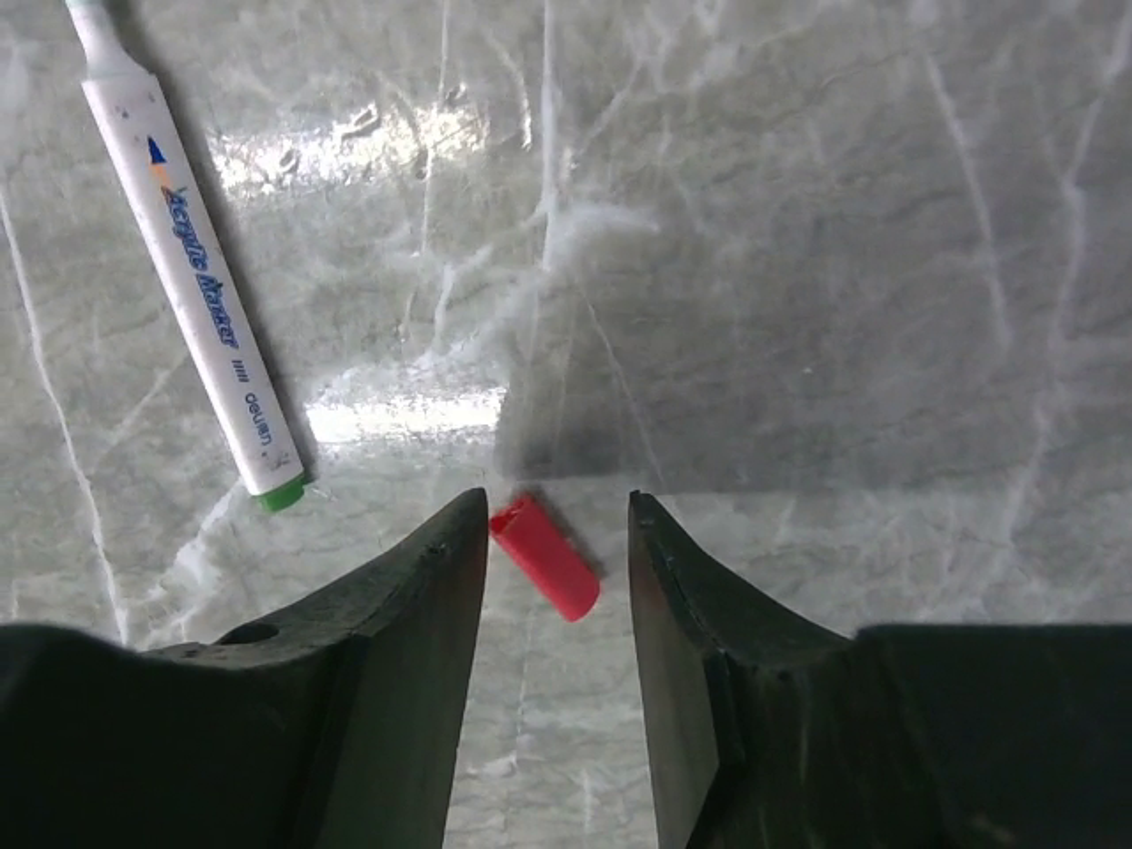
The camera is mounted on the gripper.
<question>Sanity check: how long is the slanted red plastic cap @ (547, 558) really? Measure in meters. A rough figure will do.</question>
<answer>0.03 m</answer>
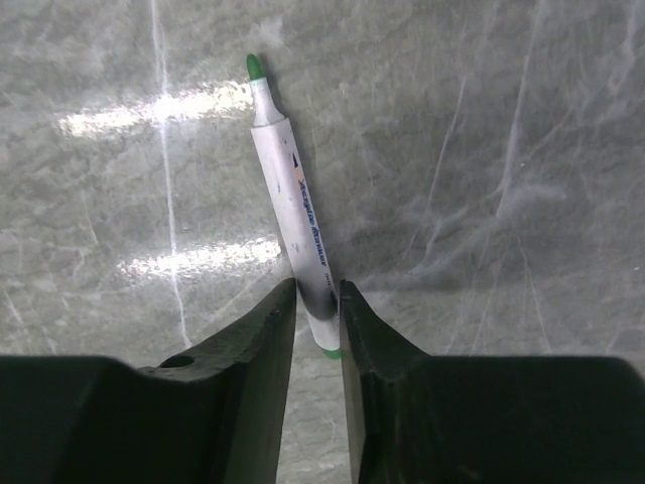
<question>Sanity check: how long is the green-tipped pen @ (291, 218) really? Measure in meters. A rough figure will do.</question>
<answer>0.12 m</answer>
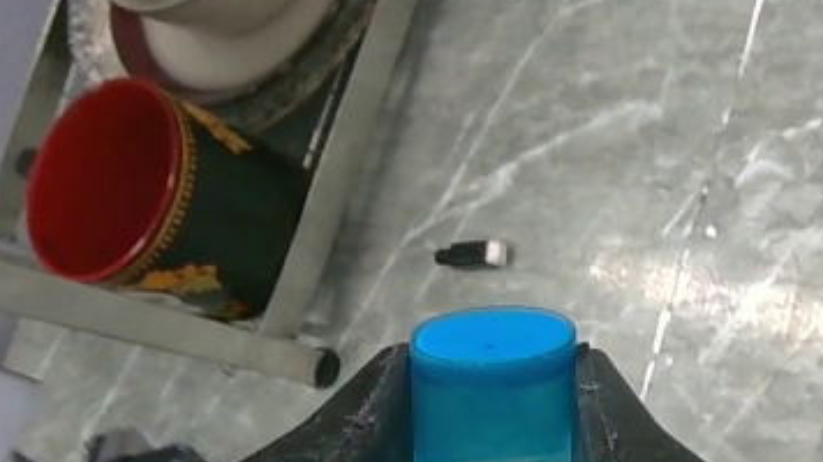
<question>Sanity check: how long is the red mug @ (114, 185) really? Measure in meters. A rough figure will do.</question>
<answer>0.13 m</answer>
